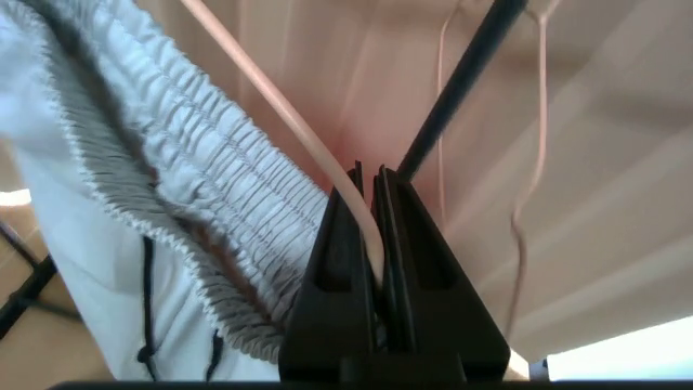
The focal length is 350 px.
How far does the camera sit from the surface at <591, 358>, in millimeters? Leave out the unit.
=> 901
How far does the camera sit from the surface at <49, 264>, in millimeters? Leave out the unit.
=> 964
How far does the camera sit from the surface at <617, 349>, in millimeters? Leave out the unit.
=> 846
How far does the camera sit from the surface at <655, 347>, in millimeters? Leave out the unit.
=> 775
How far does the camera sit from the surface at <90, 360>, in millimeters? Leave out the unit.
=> 884
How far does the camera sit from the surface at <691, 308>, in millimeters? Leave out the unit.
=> 731
